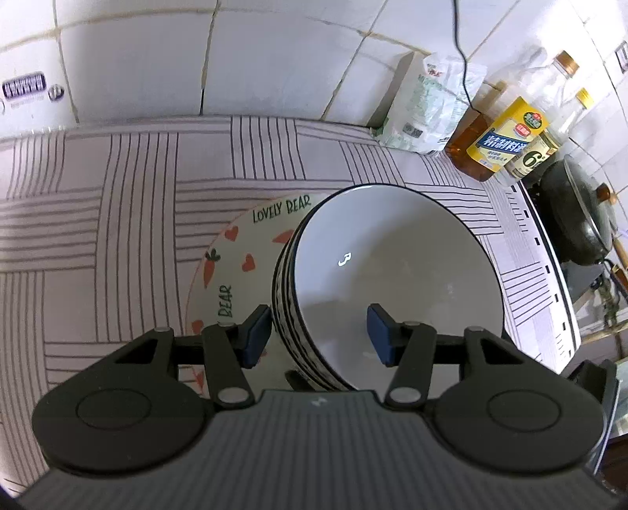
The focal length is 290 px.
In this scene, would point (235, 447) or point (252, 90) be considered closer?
point (235, 447)

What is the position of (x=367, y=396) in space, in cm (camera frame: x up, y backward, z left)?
(-3.1, -6.6, -1.3)

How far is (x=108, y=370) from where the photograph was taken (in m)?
0.066

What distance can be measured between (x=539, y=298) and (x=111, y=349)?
1.941 ft

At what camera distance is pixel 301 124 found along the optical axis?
0.315m

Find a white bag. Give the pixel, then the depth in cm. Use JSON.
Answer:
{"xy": [427, 105], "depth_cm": 26.8}

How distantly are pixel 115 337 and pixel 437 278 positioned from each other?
243mm

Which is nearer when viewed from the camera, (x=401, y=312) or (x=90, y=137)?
(x=401, y=312)

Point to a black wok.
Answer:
(577, 212)

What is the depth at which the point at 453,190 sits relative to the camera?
39.1cm

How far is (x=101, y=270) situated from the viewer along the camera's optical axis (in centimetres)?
20.2

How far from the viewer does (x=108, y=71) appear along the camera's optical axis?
0.162 metres

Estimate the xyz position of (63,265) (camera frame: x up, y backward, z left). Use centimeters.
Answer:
(0.2, -18.8, 21.8)

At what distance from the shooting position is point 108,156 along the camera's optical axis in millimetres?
230

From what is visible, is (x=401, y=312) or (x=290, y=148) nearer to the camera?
(x=401, y=312)

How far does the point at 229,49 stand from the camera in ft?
0.621

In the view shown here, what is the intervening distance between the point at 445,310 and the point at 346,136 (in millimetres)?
248

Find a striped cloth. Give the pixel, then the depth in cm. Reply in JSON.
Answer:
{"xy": [117, 219], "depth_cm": 21.9}

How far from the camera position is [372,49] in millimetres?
214

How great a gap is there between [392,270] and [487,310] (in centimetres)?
6.8
